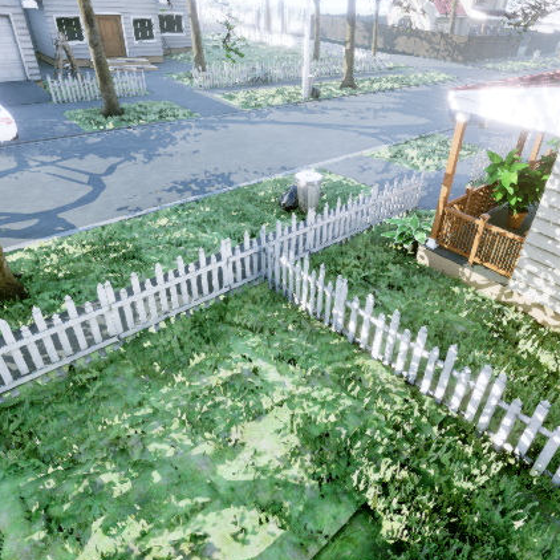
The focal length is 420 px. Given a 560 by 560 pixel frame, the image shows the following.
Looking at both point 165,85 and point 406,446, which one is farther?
point 165,85

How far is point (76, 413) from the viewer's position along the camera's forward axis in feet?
19.4

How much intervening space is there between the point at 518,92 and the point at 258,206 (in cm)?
674

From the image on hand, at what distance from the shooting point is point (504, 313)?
7282 millimetres

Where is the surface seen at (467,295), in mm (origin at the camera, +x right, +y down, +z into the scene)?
(3662, 288, 7872)

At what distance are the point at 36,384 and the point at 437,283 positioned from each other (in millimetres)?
6848

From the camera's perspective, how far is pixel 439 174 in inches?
527

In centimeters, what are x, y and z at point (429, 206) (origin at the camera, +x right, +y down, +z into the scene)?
(418, -206, 1134)

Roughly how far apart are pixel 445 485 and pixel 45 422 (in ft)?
16.4

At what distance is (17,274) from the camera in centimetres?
872

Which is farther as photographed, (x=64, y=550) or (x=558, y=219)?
(x=558, y=219)

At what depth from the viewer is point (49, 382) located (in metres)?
6.41

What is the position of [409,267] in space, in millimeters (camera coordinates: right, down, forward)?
(2762, -278, 8704)

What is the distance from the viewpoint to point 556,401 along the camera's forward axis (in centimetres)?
557

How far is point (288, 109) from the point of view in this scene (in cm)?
2015

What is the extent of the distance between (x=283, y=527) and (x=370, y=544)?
36.8 inches

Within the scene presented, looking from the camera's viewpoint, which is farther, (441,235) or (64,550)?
(441,235)

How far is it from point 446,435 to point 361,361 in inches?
63.6

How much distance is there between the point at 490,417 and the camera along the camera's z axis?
5145 millimetres

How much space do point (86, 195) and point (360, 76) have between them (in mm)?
22506

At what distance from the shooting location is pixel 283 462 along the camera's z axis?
518 cm

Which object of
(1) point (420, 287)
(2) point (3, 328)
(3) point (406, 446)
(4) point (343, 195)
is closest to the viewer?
(3) point (406, 446)

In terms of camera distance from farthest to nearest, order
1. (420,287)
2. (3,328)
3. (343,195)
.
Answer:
(343,195)
(420,287)
(3,328)
